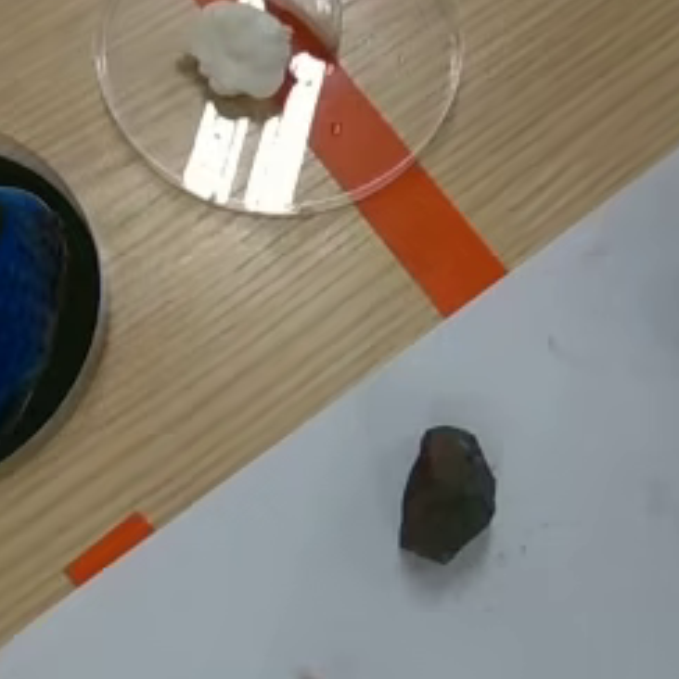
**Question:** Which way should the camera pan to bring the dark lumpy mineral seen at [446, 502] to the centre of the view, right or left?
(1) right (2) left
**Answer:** 1

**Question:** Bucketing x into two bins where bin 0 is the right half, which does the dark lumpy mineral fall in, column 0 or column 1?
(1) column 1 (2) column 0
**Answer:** 2

